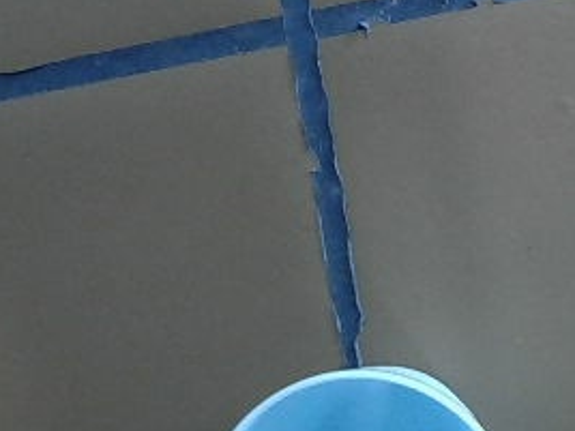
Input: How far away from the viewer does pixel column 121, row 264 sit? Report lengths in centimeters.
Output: 33.7
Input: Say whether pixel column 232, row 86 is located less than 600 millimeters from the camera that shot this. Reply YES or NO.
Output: YES.
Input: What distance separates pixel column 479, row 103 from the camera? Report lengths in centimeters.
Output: 31.3
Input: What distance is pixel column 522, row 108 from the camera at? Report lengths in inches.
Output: 12.2
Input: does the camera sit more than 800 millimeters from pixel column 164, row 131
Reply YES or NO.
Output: NO.
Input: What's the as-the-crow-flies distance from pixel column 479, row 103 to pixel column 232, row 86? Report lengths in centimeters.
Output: 8.2
